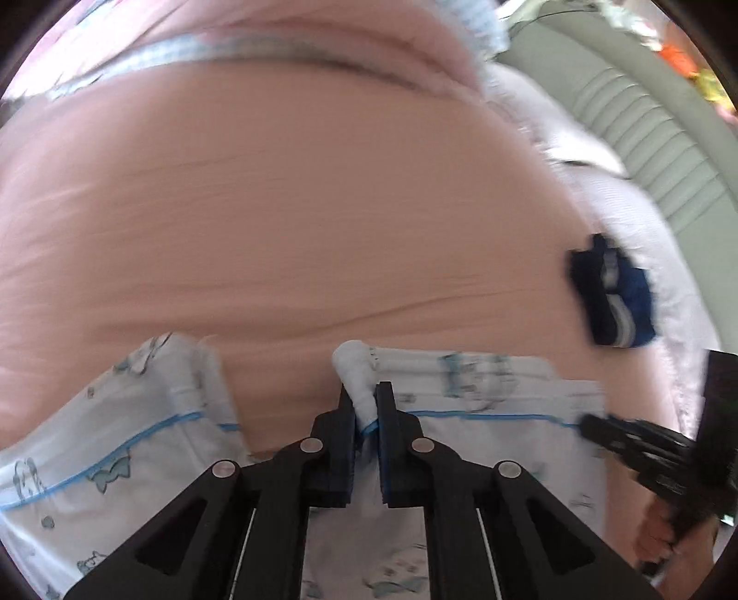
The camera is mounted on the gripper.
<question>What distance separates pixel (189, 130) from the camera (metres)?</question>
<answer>0.179 meters</answer>
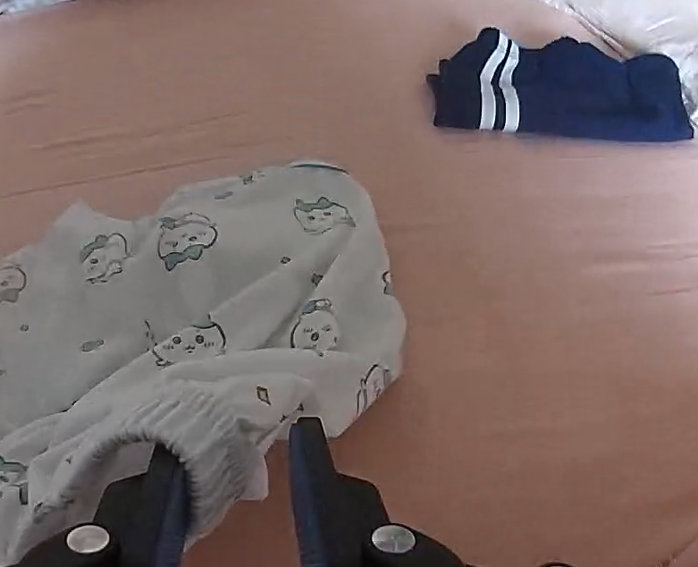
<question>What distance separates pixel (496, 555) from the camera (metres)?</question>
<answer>0.222 meters</answer>
